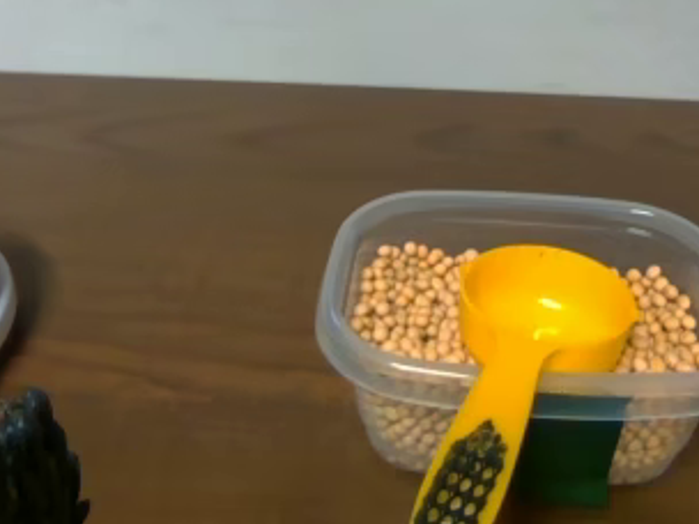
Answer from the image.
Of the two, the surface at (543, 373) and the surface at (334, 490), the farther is the surface at (334, 490).
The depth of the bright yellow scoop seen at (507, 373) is 0.236m.
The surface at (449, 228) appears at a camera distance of 0.329m.
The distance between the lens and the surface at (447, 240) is 0.330m.
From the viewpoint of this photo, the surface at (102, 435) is 0.324m away.
